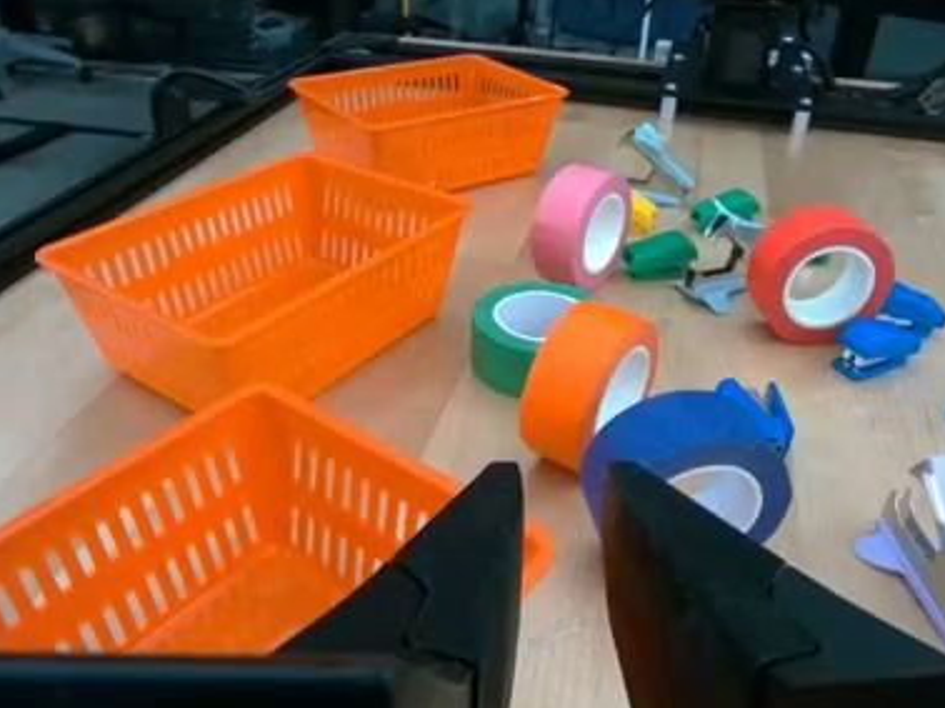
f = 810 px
(1) Suppose the planner flips the frame vertically. Which side, left or right, holds the blue tape roll at (688, 434)?
Solution: right
(2) Which side of the gripper, from the camera's view, would an incorrect description put the blue tape roll at (688, 434) on, left or right?
Solution: left
(3) With only the camera's flash lighting them and equally reflective surfaces, which should I tell someone will look dimmer, the pink tape roll at (583, 208) or the blue tape roll at (688, 434)?
Solution: the pink tape roll
(4) To focus on the pink tape roll at (583, 208) instead of the blue tape roll at (688, 434), should a photographer set the lens farther or nearer?
Solution: farther
